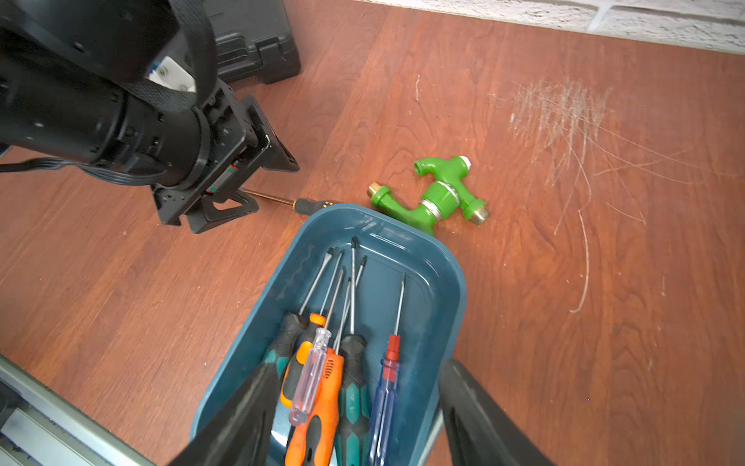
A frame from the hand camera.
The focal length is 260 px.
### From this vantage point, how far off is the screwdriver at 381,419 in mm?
232

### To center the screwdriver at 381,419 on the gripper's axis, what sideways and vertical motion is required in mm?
15 right / 155 down

